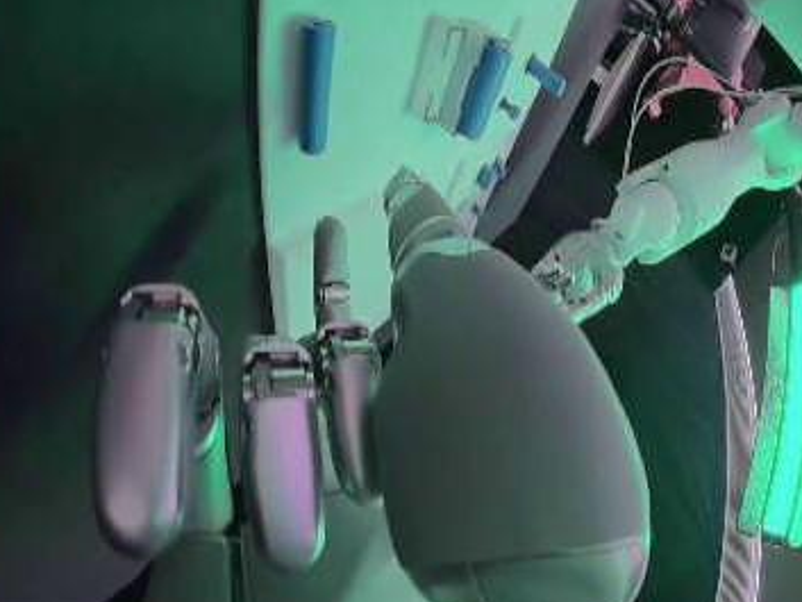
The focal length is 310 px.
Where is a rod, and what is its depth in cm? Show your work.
Pixel: (314, 87)
Edges: (312, 153), (318, 19)
Size in the image = sqrt((318 - 312)^2 + (153 - 19)^2) = 134 px
Actual size: about 4.8 cm
Depth = focal length * actual size / size in the image = 310 * 4.8 / 134 = 11.1 cm
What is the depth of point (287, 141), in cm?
13.6
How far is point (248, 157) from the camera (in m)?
0.128
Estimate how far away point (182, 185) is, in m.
0.108
